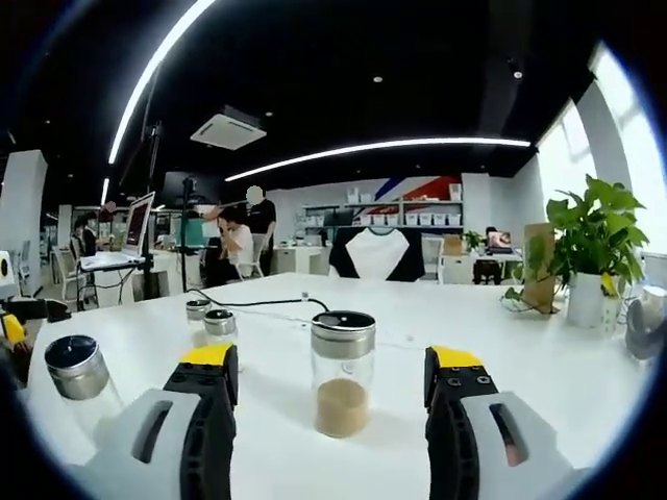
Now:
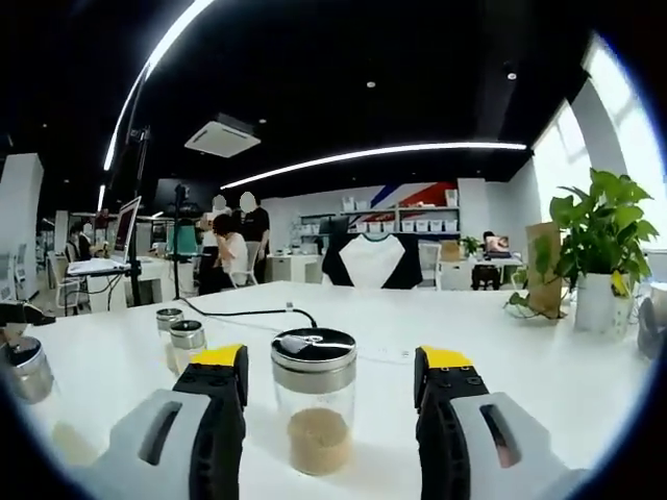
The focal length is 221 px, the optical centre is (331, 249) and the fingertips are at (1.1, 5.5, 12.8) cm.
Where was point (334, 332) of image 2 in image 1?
[356, 315]
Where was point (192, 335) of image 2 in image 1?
[225, 323]
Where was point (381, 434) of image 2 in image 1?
[394, 405]
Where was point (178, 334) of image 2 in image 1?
[212, 322]
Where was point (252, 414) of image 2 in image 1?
[280, 389]
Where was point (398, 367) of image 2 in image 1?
[404, 351]
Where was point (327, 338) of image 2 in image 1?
[351, 319]
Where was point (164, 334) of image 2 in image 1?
[193, 323]
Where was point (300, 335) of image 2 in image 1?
[331, 316]
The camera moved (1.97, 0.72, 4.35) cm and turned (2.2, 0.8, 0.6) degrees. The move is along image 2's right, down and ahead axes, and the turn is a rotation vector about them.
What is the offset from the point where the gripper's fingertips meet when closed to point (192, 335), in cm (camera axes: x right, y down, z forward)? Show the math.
In image 1: (225, 323)
Lens distortion: too large to triangulate
Depth by eye ≈ 19.5 cm
Right of the camera ≈ -15.4 cm
Down from the camera ≈ 9.5 cm
From the fingertips = (right, down, depth) - fingertips = (-15.4, 9.5, 19.5) - (1.1, 5.5, 12.8) = (-16.5, 4.0, 6.7) cm
If I closed now, would that point be between the fingertips? no
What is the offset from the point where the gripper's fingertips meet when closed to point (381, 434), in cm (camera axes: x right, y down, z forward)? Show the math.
In image 1: (394, 405)
Lens distortion: too large to triangulate
Depth by eye ≈ 15.2 cm
Right of the camera ≈ 4.9 cm
Down from the camera ≈ 17.9 cm
From the fingertips = (right, down, depth) - fingertips = (4.9, 17.9, 15.2) - (1.1, 5.5, 12.8) = (3.8, 12.4, 2.4) cm
If I closed now, would that point be between the fingertips? no
